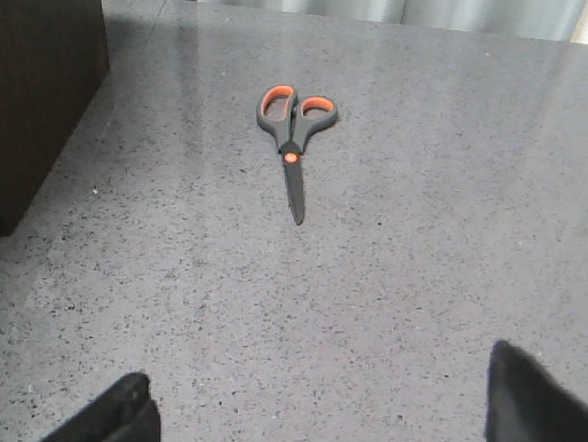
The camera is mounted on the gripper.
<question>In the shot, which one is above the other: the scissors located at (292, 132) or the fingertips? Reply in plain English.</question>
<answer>In the shot, the scissors located at (292, 132) is above the fingertips.</answer>
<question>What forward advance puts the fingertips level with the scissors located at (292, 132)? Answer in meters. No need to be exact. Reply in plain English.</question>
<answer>The approach depth from the fingertips to the scissors located at (292, 132) is about 0.44 m.</answer>
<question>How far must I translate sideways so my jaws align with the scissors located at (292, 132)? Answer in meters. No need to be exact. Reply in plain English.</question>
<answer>Laterally, the scissors located at (292, 132) lies away from the gripper tips by 0.03 m to the left.</answer>
